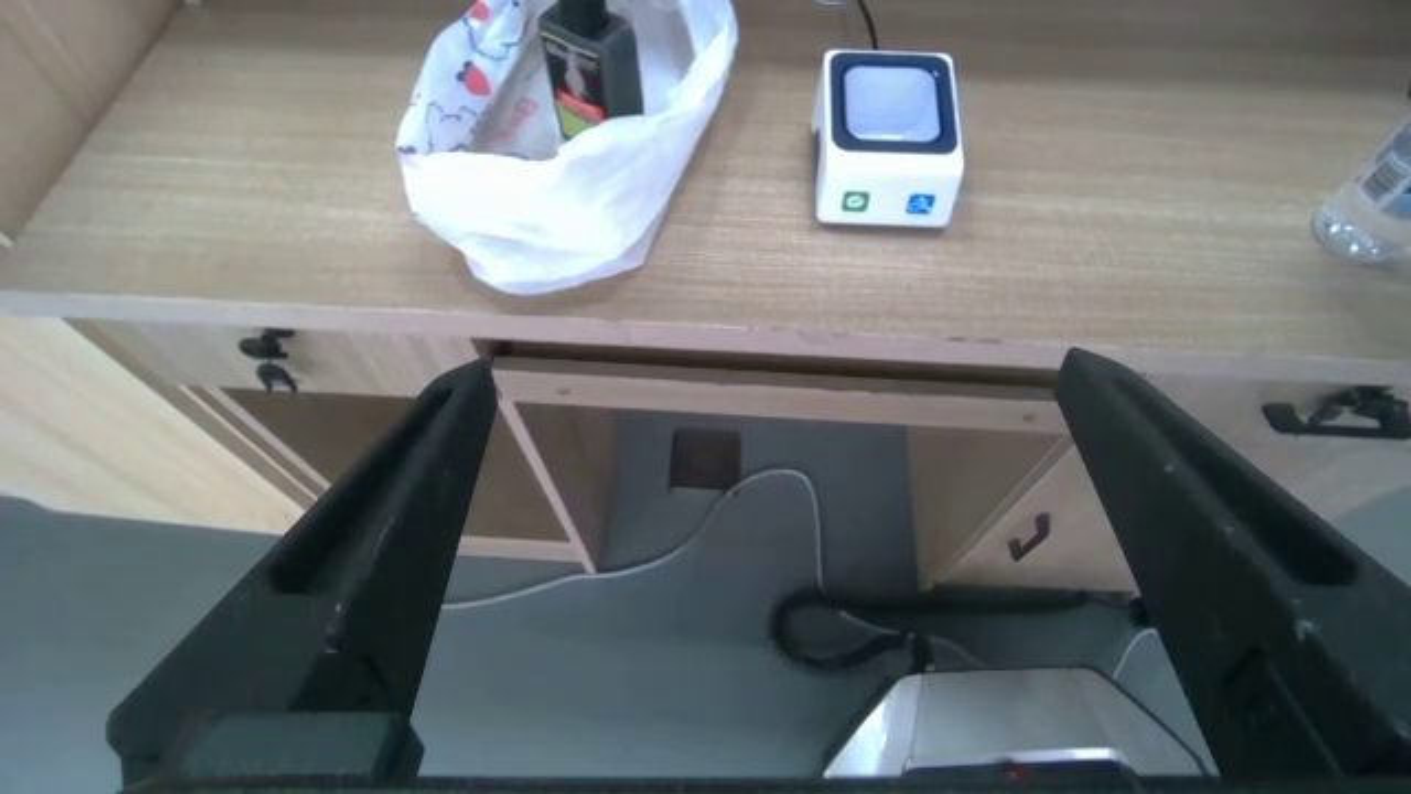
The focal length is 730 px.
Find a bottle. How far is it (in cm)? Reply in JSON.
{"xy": [589, 40], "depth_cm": 47.1}
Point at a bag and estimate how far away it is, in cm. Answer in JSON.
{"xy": [545, 206], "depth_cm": 43.3}
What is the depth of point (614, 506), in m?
1.19
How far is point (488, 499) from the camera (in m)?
1.06
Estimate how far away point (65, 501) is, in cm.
113.8
